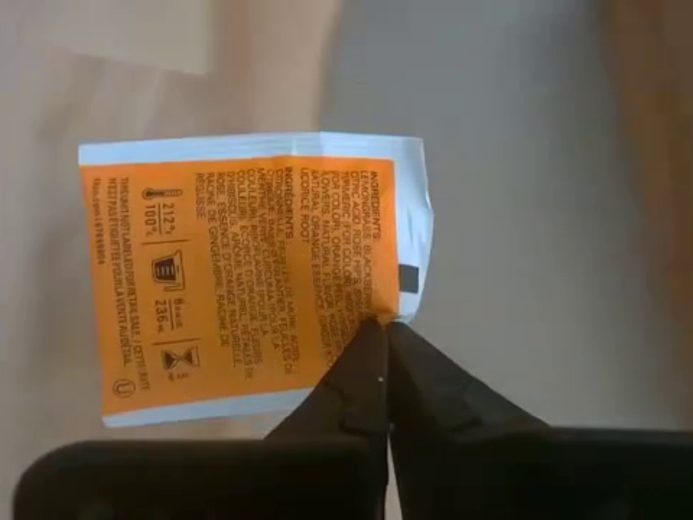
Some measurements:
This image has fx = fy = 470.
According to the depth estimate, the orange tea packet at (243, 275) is 11 cm from the camera.
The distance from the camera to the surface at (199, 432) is 14 cm.
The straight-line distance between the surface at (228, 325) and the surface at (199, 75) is 9 cm.
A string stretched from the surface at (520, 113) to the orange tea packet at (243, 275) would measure 15 cm.
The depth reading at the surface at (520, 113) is 20 cm.
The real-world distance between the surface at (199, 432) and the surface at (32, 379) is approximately 5 cm.
